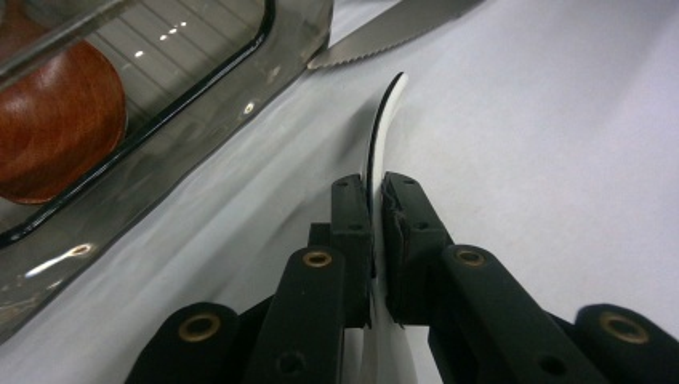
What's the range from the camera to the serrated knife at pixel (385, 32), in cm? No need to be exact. Around 14 centimetres.
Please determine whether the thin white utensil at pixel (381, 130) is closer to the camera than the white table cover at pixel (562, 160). yep
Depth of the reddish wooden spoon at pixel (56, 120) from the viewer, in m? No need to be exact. Roughly 0.10 metres from the viewpoint.
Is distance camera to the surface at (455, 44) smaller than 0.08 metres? nope
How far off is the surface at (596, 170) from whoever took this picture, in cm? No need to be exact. Its depth is about 13 centimetres.
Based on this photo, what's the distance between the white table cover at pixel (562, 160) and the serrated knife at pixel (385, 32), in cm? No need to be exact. About 8 centimetres.
